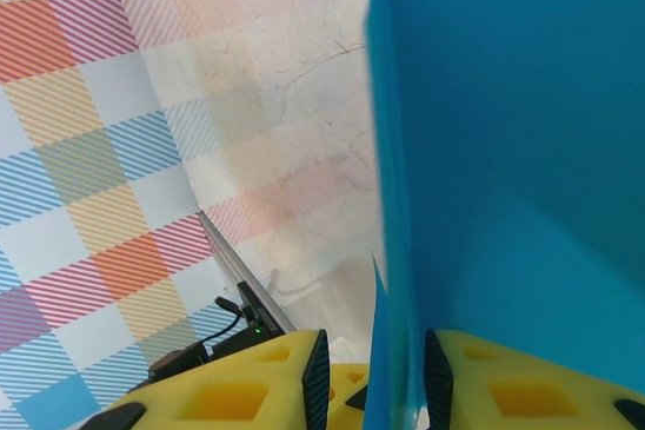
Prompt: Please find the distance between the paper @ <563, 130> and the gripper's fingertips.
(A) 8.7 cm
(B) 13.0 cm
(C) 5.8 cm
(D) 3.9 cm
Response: C

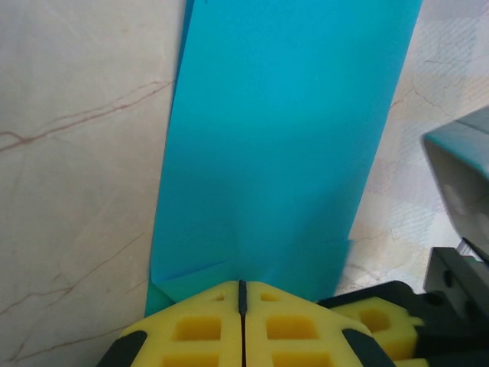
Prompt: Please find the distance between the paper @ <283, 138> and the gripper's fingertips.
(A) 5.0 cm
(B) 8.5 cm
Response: A

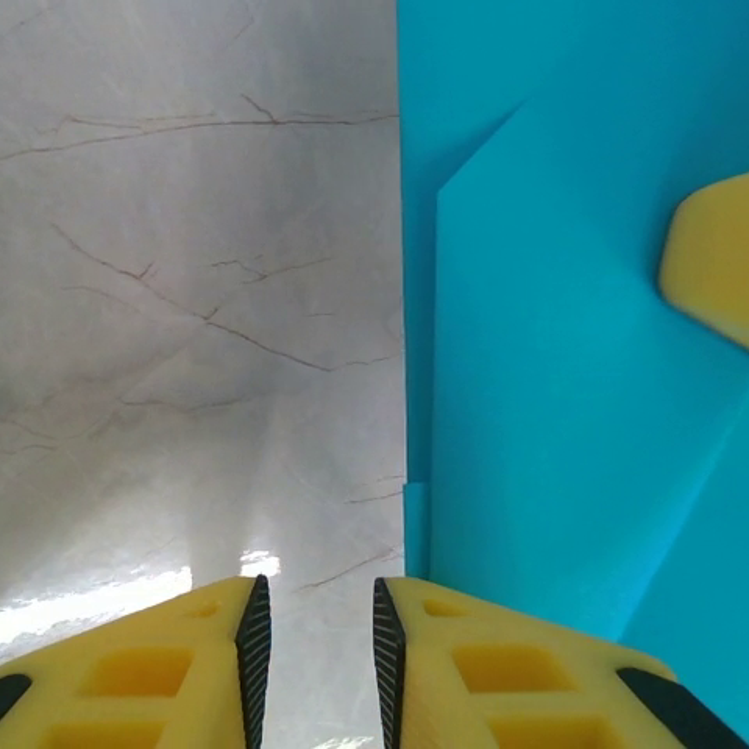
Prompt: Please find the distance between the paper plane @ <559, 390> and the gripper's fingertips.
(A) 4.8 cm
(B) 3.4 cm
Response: A

